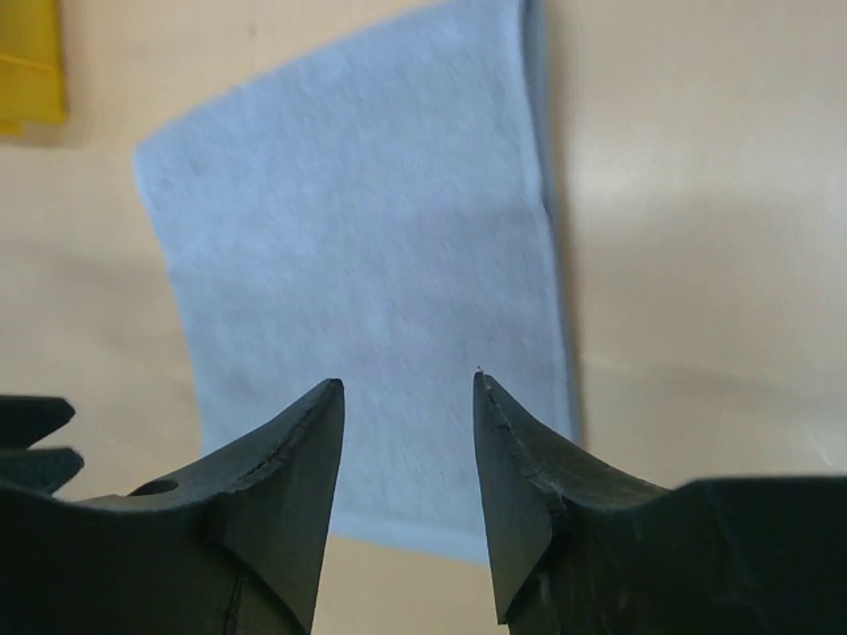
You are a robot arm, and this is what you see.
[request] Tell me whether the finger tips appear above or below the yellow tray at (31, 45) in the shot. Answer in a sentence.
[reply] The finger tips appear below the yellow tray at (31, 45) in the shot.
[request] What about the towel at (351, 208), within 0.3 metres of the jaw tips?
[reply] yes
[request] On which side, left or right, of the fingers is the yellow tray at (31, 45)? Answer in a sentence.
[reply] With the gripper as reference, the yellow tray at (31, 45) sits to the left.
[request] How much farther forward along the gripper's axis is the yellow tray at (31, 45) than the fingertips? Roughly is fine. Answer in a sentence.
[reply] The along-axis distance from the fingertips to the yellow tray at (31, 45) works out to 29 centimetres.
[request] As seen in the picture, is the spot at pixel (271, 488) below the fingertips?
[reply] Yes.
